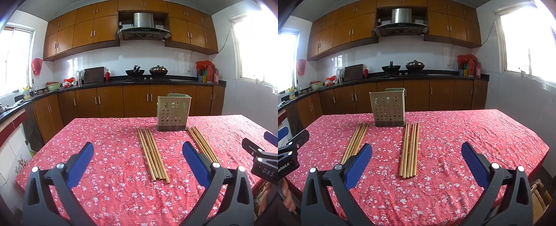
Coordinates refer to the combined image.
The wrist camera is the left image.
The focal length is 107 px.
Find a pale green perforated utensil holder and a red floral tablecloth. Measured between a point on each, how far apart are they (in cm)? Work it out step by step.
Pale green perforated utensil holder: at (173, 112), depth ≈ 39.3 cm
Red floral tablecloth: at (113, 139), depth ≈ 36.8 cm
Offset in the image plane ≈ 24.3 cm
Depth offset = 39.3 - 36.8 = 2.5 cm
Total distance = √(offset in the image plane² + depth offset²) = √(24.3² + 2.5²) = 24.4 cm
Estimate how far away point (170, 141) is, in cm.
34.8
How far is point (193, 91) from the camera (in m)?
1.513
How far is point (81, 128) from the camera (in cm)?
43.7
